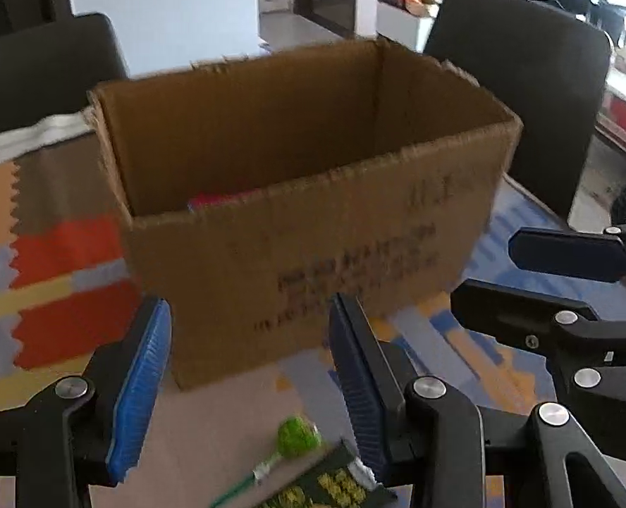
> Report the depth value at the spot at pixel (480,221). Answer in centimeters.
The depth is 27.9 cm.
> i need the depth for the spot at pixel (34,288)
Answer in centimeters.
Roughly 30.9 cm.
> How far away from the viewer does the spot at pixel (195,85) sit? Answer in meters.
0.268 m or so.
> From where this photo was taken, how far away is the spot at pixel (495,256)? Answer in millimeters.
Around 362 mm.
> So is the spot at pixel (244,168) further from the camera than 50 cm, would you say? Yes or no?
no
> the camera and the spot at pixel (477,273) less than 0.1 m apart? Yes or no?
no
